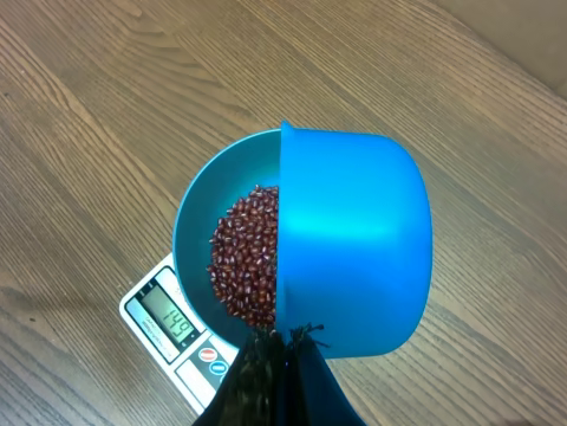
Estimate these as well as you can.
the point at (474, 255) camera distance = 36.3 cm
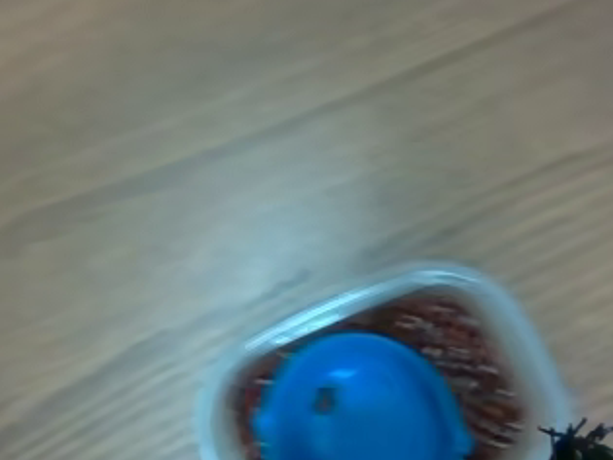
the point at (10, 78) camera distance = 38.9 cm
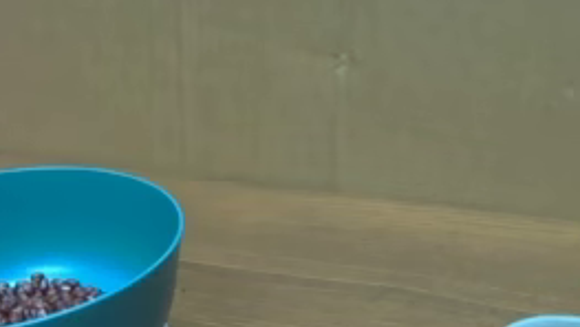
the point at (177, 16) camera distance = 65.1 cm
